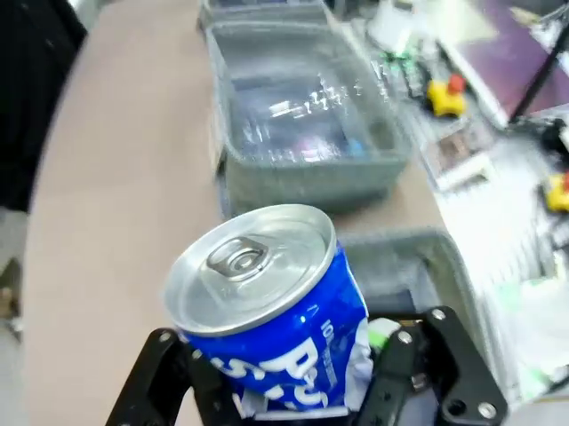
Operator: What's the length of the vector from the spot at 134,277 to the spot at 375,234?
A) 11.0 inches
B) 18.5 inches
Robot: A
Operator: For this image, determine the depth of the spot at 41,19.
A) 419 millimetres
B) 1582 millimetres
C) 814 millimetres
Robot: A
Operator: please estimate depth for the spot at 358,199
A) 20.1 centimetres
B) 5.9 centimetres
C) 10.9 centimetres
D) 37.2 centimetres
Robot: D
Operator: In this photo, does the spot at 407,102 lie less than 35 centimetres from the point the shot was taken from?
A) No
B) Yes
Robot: A
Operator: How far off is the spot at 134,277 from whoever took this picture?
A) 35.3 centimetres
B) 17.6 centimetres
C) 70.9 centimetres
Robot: A
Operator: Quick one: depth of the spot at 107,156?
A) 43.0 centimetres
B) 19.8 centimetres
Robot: A
